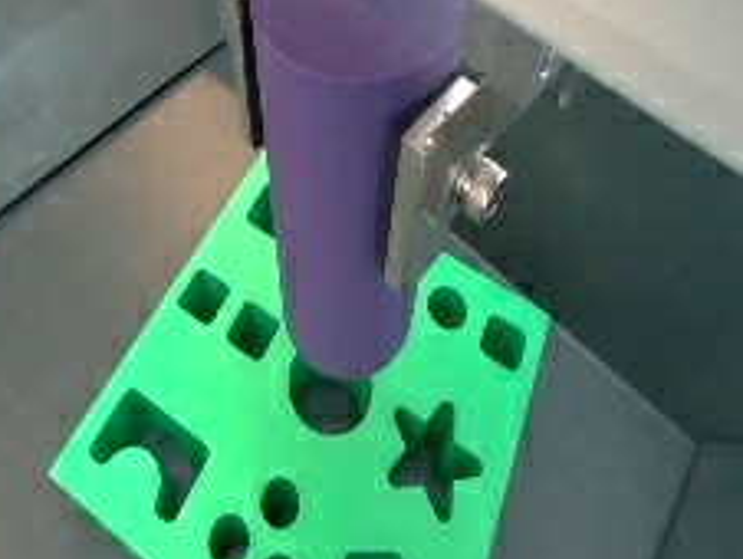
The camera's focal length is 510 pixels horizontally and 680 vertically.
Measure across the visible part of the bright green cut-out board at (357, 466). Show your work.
Physical size ≈ 22.7 cm
Opposite edges: (144, 330), (488, 549)
Size in the image = √((488 - 144)² + (549 - 330)²) = 408 px
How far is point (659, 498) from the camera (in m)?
0.35
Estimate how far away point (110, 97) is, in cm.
47.3
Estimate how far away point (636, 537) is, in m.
0.33
